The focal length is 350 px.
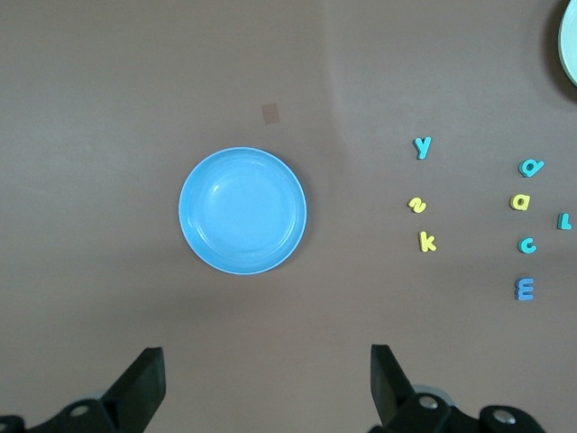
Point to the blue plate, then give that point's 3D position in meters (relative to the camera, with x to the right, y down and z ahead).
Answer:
(242, 210), at (-0.078, -0.016, 0.557)

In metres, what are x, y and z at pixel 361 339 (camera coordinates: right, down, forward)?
(0.118, 0.201, 0.588)

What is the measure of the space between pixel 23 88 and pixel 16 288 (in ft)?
1.076

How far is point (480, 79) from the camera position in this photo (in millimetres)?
531

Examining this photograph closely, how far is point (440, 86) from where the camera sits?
0.533 m

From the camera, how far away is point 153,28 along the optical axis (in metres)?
0.530

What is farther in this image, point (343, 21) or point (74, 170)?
point (74, 170)

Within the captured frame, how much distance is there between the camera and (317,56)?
0.531m

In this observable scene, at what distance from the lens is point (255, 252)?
1.849 ft

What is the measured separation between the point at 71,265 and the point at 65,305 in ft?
0.235

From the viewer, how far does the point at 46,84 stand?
1.783 ft

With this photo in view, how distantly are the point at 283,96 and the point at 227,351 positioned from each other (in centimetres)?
43.1

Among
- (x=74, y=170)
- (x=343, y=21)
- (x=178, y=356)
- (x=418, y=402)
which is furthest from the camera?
(x=178, y=356)

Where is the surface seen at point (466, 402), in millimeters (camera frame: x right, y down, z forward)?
(303, 316, 600)

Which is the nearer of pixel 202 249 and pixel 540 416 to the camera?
pixel 202 249

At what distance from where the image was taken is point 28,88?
545 mm

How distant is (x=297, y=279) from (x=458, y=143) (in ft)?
1.095

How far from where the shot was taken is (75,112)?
0.548 meters
